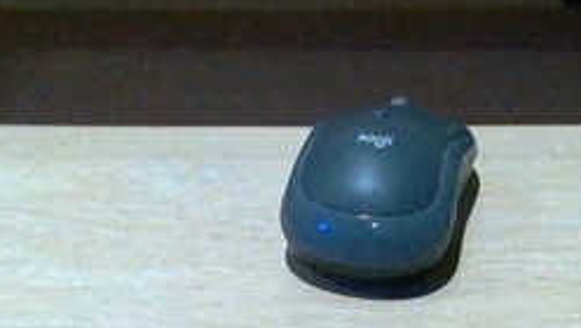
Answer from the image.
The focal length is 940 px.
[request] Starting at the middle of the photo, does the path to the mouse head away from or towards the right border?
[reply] towards
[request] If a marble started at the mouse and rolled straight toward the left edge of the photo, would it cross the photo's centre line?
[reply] yes
